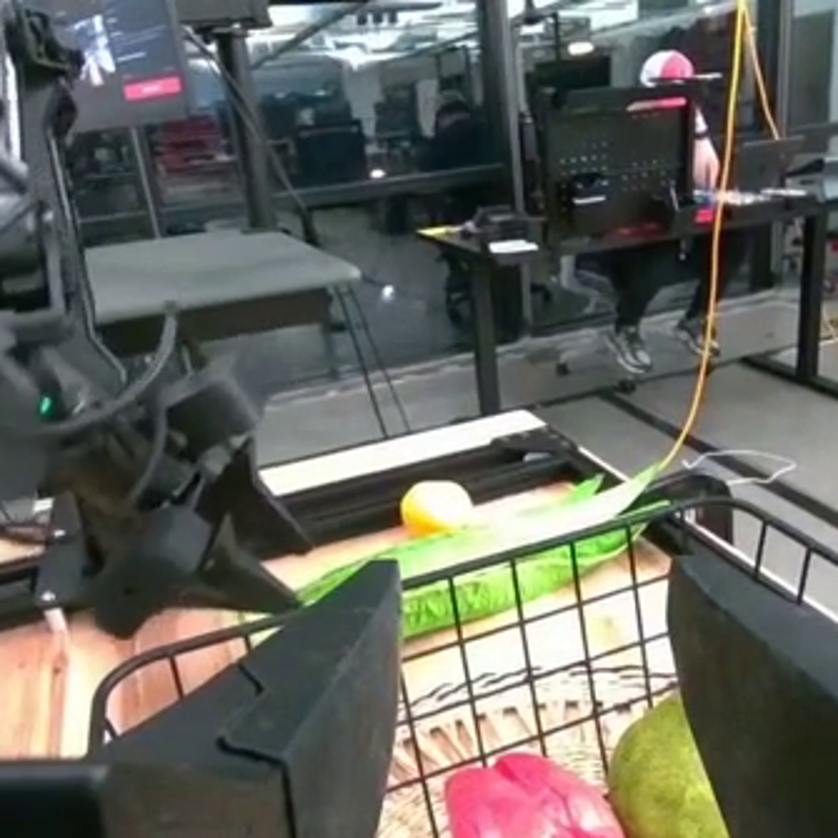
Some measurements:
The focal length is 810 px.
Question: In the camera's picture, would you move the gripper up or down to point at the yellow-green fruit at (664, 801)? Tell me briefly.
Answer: Move the hand down.

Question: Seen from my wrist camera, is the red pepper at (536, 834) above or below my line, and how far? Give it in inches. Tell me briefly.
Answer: Move 7.1 in down.

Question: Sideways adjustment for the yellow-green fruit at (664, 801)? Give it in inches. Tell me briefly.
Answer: It comes to 2.5 in to the right.

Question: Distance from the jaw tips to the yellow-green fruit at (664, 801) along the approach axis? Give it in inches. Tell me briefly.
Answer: 5.8 in along the approach axis.

